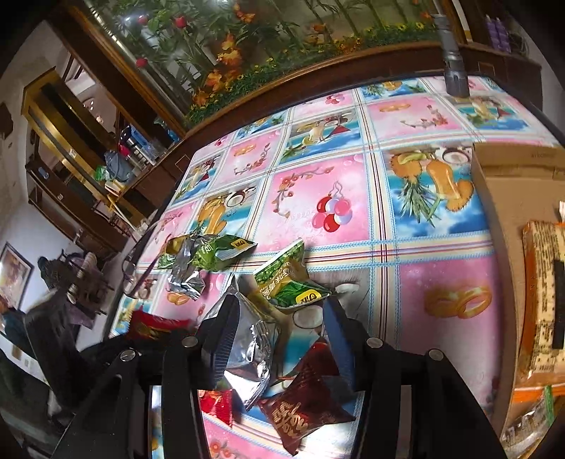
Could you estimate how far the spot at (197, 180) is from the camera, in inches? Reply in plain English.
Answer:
About 17.7 in from the camera.
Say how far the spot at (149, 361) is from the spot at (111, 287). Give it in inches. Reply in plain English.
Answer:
I get 131.6 in.
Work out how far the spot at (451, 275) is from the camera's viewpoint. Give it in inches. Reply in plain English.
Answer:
Roughly 4.6 in.
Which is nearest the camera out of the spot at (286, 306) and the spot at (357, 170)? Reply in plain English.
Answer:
Looks like the spot at (286, 306).
